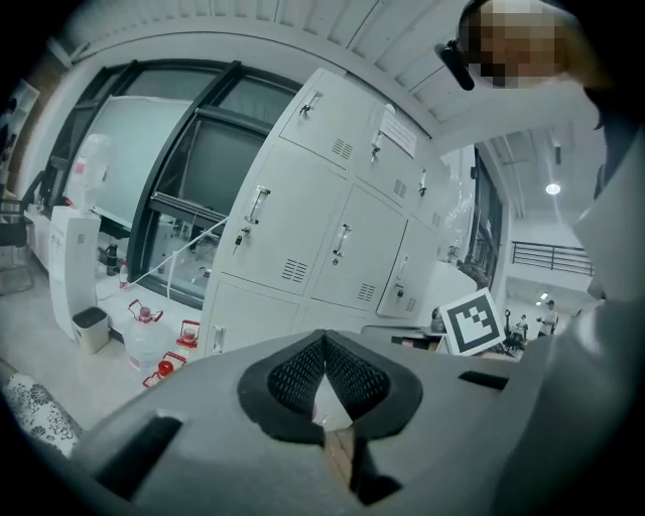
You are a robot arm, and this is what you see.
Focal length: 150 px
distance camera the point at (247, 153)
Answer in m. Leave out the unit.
1.061

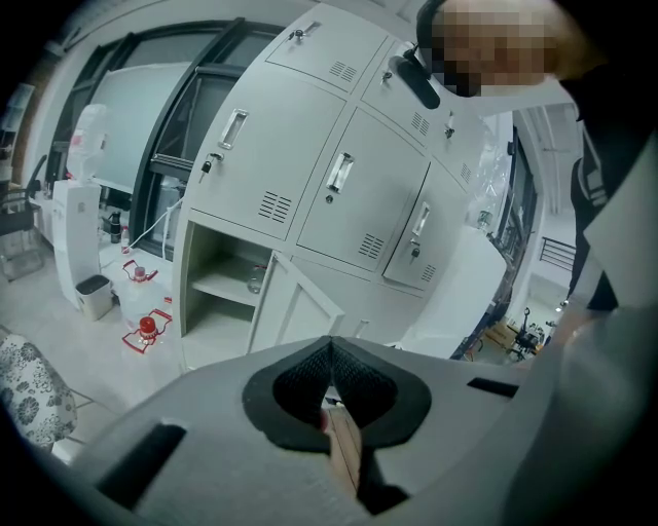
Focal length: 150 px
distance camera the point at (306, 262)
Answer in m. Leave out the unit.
0.425

